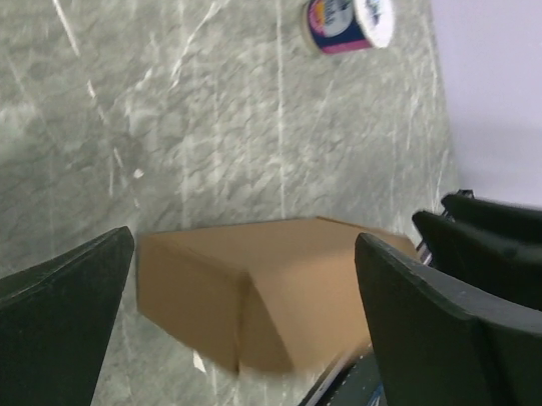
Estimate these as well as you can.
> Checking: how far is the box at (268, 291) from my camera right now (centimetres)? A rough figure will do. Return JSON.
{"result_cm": 18}
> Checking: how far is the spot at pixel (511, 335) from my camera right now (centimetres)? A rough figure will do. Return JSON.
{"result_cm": 6}
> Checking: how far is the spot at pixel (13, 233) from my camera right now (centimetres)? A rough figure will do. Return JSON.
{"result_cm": 19}
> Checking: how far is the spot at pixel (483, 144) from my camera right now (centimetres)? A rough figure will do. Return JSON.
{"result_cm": 70}
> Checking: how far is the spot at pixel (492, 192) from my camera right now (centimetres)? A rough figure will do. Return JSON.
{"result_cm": 74}
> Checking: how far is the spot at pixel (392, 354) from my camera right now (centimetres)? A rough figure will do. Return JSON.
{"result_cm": 11}
